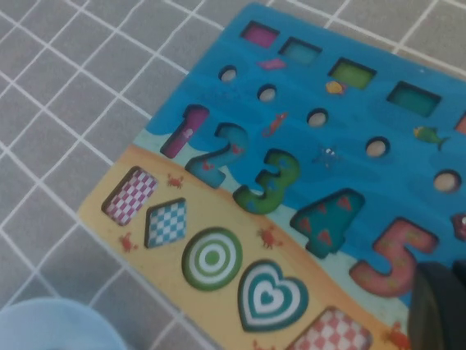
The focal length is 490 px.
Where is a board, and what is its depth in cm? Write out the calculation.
Pixel: (314, 164)
Edge pixels: (219, 342), (441, 73)
Size in the image = √((441 - 219)² + (342 - 73)²) = 349 px
True size ≈ 18.2 cm
Distance = focal length × true size / size in the image = 490 × 18.2 / 349 = 25.6 cm
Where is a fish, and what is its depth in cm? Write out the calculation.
Pixel: (427, 135)
Edge pixels: (416, 127), (443, 143)
Size in the image = √((443 - 416)² + (143 - 127)²) = 31 px
True size ≈ 1.6 cm
Distance = focal length × true size / size in the image = 490 × 1.6 / 31 = 25.3 cm
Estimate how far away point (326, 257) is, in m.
0.24
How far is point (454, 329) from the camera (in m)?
0.08
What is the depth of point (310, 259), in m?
0.25
